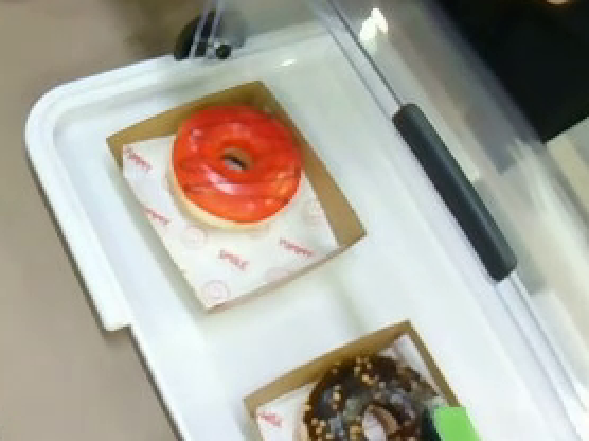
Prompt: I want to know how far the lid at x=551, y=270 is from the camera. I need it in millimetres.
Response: The camera is 343 mm from the lid at x=551, y=270.

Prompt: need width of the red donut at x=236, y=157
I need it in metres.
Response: About 0.088 m, judging by the image.

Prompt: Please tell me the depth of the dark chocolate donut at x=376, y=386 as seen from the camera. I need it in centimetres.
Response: I'd say 45.6 cm.

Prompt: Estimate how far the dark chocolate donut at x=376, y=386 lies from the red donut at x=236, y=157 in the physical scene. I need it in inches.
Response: Best guess: 7.1 in.

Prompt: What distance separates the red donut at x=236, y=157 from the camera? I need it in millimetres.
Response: The camera is 523 mm from the red donut at x=236, y=157.

